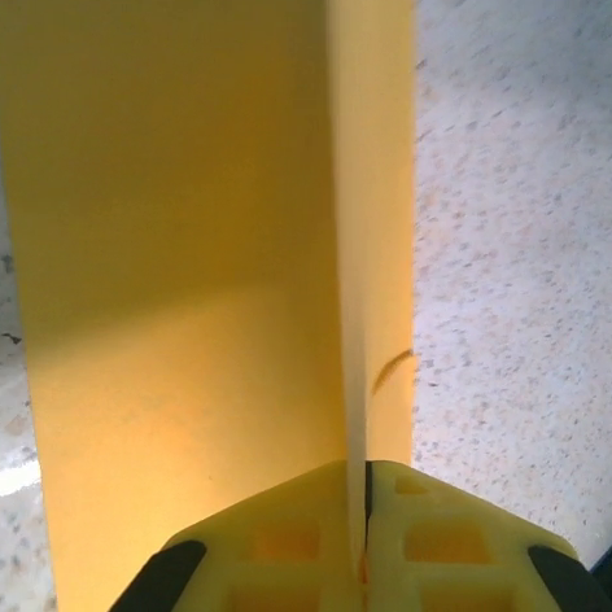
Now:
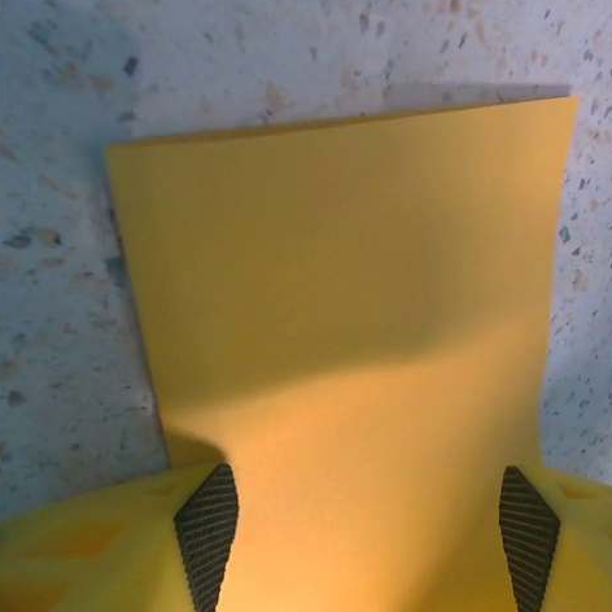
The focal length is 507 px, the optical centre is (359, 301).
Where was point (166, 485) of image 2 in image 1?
on the gripper
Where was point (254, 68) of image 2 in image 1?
out of view
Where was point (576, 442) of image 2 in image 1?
[459, 254]
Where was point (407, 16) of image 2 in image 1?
out of view
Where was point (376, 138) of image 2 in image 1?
out of view
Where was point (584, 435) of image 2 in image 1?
[465, 248]
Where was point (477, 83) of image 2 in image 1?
out of view
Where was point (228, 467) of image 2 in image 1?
moved
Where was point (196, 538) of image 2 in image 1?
on the gripper
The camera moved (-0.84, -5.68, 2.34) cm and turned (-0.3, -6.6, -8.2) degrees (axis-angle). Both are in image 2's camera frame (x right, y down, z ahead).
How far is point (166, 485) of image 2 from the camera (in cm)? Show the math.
Same point in image 1: it moves with the camera, so can't triangulate
Depth ≈ 7.9 cm
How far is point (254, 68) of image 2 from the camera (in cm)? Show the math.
Same point in image 1: out of view, so can't triangulate
Depth ≈ 7.3 cm
